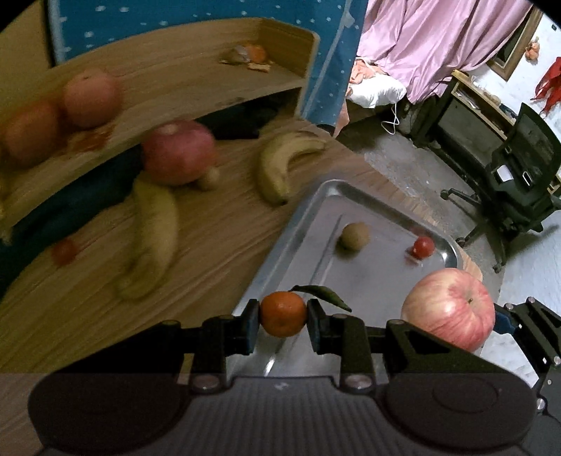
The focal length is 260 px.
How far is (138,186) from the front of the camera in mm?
222

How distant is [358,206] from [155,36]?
319mm

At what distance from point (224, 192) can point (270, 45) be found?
9.62 inches

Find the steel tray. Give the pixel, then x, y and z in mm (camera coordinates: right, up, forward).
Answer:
[393, 213], at (129, 34, 284)

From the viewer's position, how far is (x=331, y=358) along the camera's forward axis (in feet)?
0.65

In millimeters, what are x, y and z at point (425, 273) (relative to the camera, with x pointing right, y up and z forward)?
(159, -34, 257)

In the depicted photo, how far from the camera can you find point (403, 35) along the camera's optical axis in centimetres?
141.4

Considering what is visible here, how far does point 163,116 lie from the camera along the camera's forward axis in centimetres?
21.7

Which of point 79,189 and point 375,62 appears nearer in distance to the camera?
point 79,189

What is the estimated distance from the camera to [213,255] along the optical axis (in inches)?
8.89

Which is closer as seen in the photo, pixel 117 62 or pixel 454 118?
pixel 117 62

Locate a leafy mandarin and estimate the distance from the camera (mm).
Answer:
(282, 314), 139 mm

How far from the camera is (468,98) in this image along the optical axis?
130.5 cm

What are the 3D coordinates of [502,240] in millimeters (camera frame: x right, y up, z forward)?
(1680, 18, 1459)

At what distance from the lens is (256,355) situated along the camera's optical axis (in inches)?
7.38

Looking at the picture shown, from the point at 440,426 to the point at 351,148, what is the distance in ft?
5.62

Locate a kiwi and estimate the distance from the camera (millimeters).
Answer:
[355,236], 240 millimeters

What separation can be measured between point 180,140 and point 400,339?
20.0 cm

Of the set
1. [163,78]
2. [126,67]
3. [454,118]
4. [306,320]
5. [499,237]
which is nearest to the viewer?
[306,320]

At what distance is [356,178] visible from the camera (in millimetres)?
315
